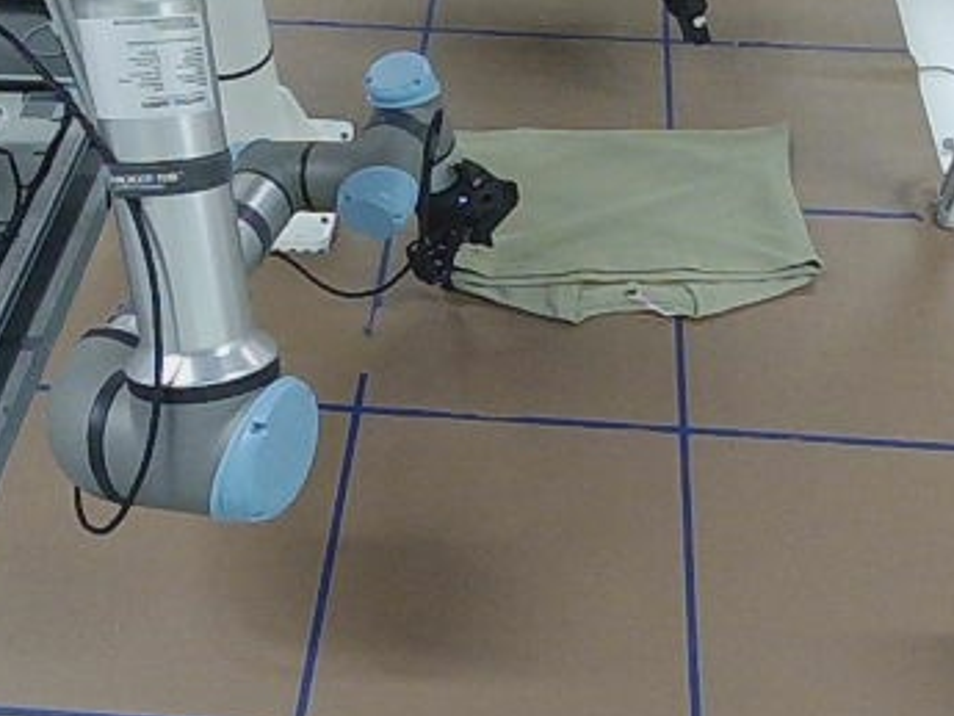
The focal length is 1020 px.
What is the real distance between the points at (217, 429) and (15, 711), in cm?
48.4
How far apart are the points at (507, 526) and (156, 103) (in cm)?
62.6
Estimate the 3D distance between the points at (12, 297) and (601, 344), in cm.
163.8
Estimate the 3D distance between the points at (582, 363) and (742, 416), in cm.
20.9
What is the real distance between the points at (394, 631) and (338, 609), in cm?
6.5
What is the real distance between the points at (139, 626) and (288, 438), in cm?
41.8
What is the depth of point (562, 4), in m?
1.765
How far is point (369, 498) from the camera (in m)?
1.182
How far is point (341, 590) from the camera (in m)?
1.112
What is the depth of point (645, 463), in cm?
121.1
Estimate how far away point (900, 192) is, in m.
1.484
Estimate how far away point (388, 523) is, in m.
1.160
